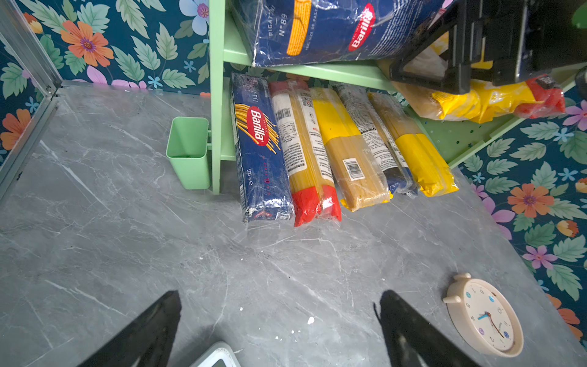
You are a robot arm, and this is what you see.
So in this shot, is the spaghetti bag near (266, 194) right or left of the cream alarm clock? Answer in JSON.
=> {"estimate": "left"}
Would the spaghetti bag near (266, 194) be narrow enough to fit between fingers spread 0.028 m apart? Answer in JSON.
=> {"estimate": false}
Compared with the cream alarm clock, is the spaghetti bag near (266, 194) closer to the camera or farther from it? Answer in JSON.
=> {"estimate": "closer"}
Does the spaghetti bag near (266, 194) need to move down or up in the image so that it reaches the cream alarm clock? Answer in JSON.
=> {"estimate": "down"}
